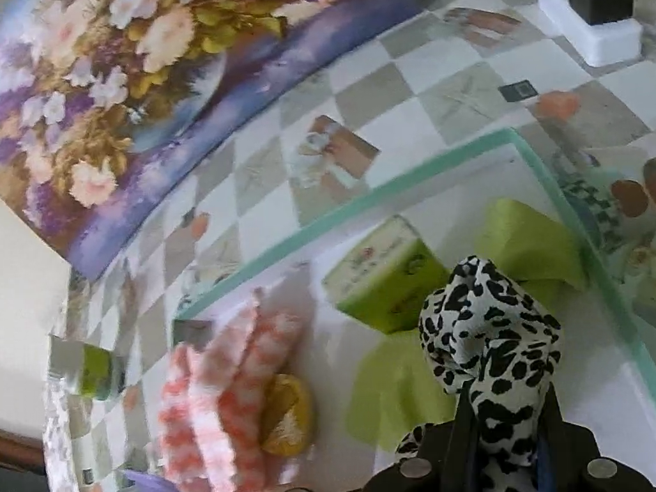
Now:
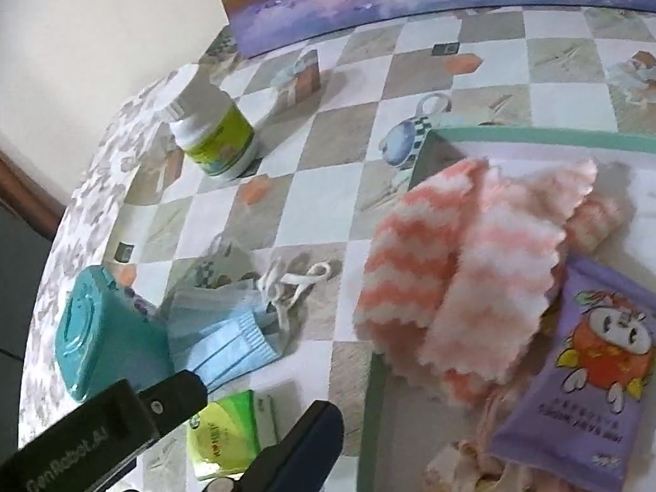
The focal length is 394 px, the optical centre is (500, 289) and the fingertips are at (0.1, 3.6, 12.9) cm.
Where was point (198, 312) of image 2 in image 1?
out of view
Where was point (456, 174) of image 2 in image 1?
[174, 365]
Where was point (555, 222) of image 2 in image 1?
[222, 378]
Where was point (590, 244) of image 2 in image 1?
[265, 373]
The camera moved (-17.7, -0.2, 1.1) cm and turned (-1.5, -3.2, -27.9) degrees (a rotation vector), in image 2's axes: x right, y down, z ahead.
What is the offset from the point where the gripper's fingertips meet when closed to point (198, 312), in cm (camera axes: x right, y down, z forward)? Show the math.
Same point in image 1: out of view, so can't triangulate
Depth by eye ≈ 20.5 cm
Right of the camera ≈ -20.2 cm
Down from the camera ≈ 1.5 cm
Offset = (right, down, depth) - fingertips = (-20.2, 1.5, 20.5) - (0.1, 3.6, 12.9) = (-20.3, -2.1, 7.6) cm
Between the fingers? no
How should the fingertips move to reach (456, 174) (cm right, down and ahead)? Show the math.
Same point in image 1: (174, 365)
Lens distortion: too large to triangulate
Depth by eye ≈ 18.4 cm
Right of the camera ≈ -2.2 cm
Down from the camera ≈ -5.5 cm
Offset = (right, down, depth) - fingertips = (-2.2, -5.5, 18.4) - (0.1, 3.6, 12.9) = (-2.3, -9.1, 5.5) cm
Between the fingers? no
